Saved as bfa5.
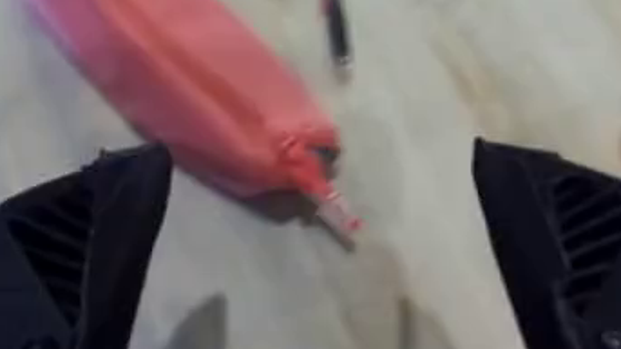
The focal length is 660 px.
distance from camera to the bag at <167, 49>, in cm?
Approximately 34.4 cm.
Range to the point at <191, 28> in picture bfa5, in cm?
I'd say 36.3 cm.
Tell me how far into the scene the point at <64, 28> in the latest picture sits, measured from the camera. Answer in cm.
About 38.2 cm from the camera.
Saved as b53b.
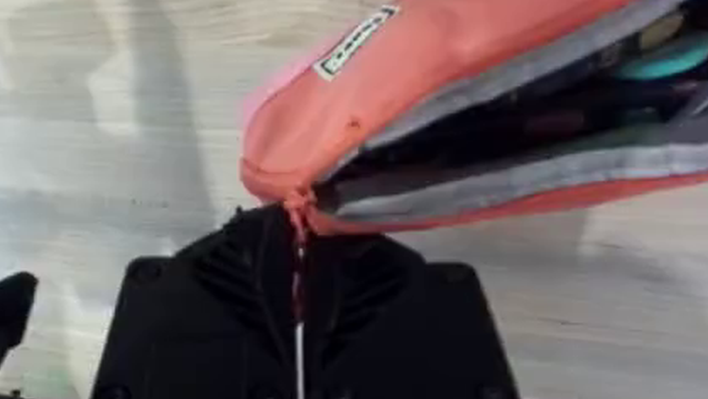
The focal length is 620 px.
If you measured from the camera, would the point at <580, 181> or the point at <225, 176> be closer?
It's the point at <580, 181>.
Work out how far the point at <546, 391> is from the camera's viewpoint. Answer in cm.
Roughly 34.3 cm.
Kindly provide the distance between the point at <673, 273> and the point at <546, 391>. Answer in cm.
Somewhere around 8.9 cm.
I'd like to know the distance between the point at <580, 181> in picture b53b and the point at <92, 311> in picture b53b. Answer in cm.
I get 31.0 cm.
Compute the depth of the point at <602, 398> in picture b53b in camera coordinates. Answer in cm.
33.8 cm from the camera.
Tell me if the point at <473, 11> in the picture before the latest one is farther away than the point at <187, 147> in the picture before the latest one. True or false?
true
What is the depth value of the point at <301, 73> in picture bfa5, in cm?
It's roughly 43.2 cm from the lens.
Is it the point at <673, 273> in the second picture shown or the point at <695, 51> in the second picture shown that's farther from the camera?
Farther: the point at <673, 273> in the second picture shown
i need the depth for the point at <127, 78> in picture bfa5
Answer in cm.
It's 35.9 cm away.
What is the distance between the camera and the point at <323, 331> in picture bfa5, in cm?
I'd say 38.8 cm.
